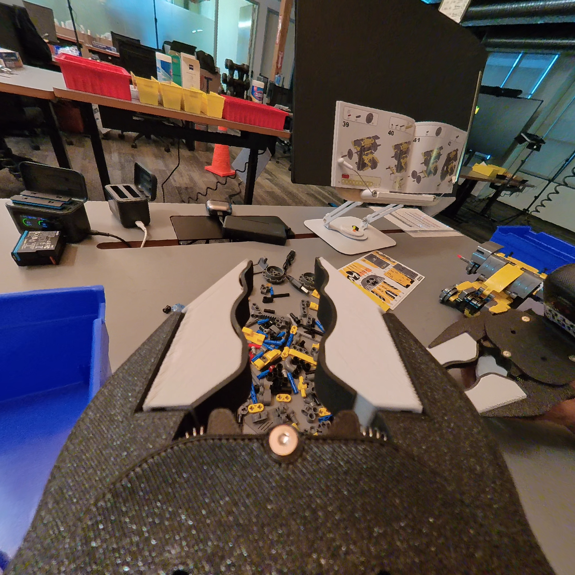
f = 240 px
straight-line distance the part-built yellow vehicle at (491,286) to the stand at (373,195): 9.6 in
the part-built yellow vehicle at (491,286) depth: 14.9 in
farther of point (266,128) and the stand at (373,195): point (266,128)
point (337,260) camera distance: 20.3 in
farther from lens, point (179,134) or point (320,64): point (179,134)
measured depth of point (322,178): 16.1 in
